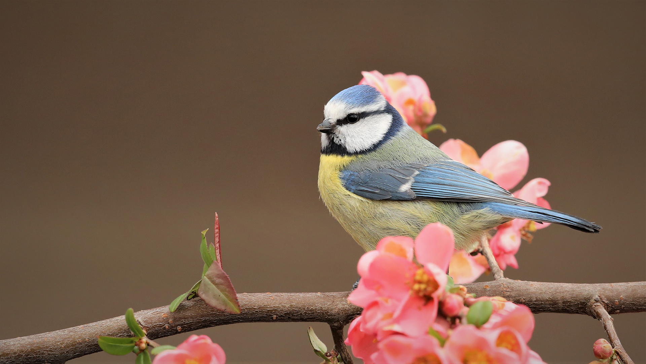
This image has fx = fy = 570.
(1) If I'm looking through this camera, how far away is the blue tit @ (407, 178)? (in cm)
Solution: About 21.8 cm
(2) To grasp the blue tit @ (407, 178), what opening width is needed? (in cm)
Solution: About 4.5 cm
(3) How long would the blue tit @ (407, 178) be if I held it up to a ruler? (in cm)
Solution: About 10.8 cm
